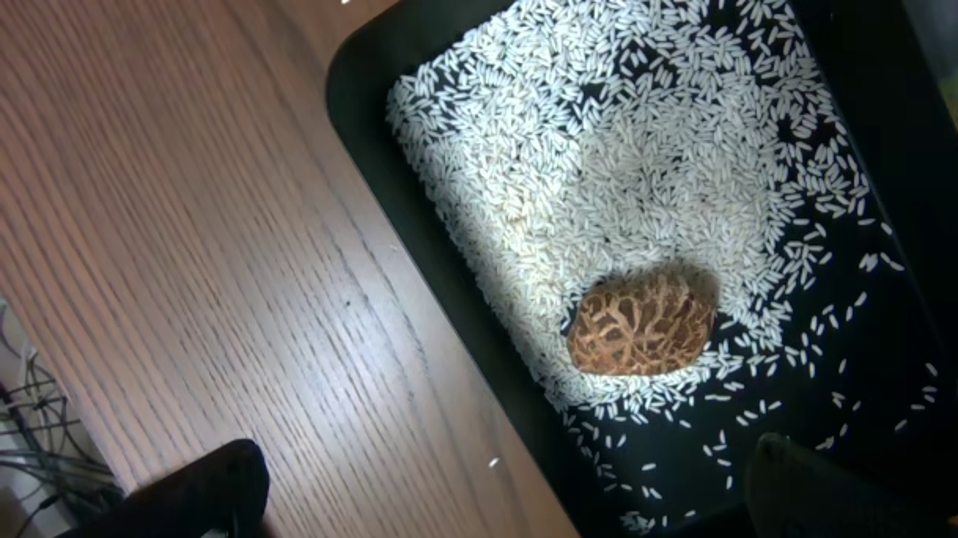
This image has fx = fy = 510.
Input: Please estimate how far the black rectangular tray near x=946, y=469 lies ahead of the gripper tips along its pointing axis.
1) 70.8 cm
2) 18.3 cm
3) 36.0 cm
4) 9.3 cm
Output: 4
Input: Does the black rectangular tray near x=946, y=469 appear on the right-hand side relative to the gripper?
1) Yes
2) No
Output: 1
